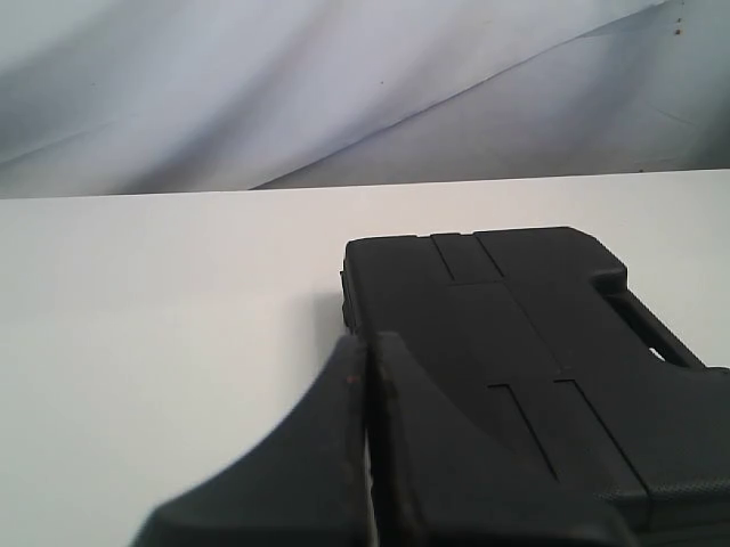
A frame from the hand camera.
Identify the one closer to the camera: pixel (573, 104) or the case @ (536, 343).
The case @ (536, 343)

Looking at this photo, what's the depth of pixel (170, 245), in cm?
56.6 centimeters

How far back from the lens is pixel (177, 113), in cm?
86.4 centimeters

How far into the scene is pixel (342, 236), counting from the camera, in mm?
586 millimeters

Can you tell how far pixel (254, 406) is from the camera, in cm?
37.5 centimeters

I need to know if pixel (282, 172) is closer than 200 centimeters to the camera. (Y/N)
Y

